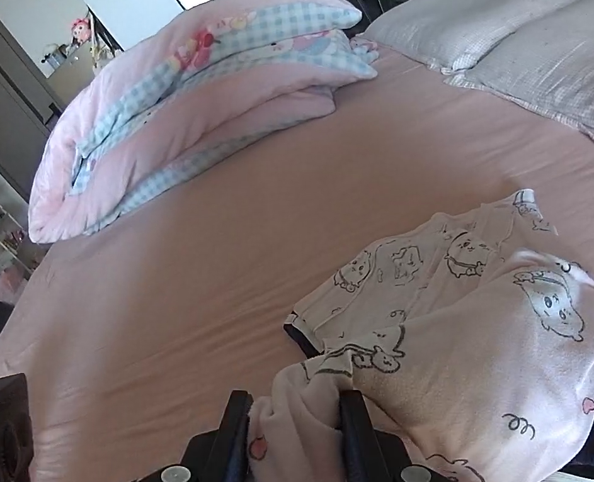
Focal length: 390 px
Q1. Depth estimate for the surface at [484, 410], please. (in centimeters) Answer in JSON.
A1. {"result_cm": 11.3}

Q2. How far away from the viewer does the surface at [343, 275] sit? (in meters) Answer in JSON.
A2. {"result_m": 0.351}

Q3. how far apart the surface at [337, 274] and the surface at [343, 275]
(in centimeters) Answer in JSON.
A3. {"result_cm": 0.7}

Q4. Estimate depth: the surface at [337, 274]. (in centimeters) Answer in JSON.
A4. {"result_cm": 35.7}

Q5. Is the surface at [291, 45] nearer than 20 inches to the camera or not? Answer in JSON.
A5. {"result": false}

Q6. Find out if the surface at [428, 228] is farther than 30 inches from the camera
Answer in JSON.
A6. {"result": false}

